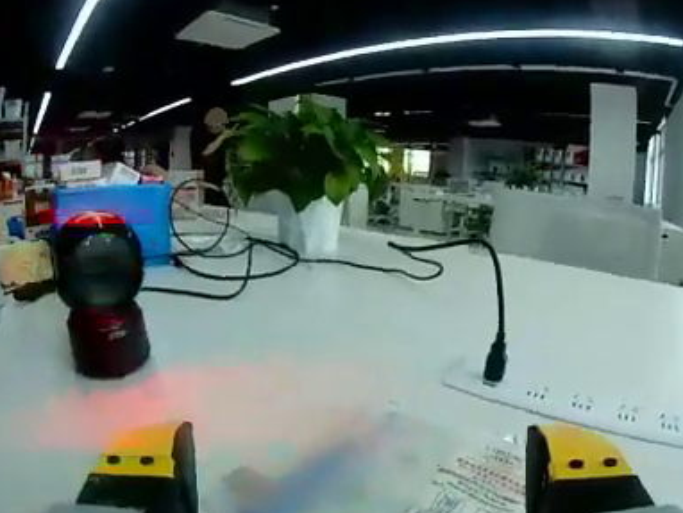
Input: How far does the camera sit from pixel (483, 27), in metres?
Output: 3.205 metres.
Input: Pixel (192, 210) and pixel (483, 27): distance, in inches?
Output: 139.7 inches.
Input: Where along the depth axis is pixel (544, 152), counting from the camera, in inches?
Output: 180.4 inches.
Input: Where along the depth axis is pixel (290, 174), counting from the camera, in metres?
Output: 0.710 metres.
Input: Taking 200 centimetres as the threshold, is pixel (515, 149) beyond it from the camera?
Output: Yes.
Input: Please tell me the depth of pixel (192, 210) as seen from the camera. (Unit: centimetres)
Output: 122.5 centimetres.
